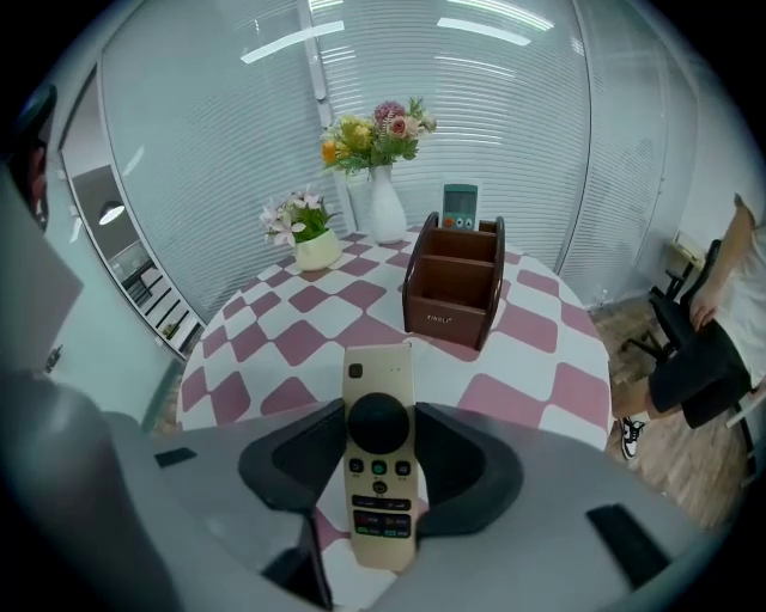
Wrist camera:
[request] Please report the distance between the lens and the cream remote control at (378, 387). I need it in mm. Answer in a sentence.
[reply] In camera coordinates, the cream remote control at (378, 387) has a depth of 94 mm.
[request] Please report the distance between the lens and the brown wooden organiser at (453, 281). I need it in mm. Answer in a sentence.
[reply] In camera coordinates, the brown wooden organiser at (453, 281) has a depth of 212 mm.
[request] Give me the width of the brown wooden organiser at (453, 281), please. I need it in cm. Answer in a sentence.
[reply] The real-world width of the brown wooden organiser at (453, 281) is close to 10.0 cm.
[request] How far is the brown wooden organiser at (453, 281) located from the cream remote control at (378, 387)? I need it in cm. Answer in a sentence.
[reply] distance from the brown wooden organiser at (453, 281) to the cream remote control at (378, 387) is roughly 16.7 cm
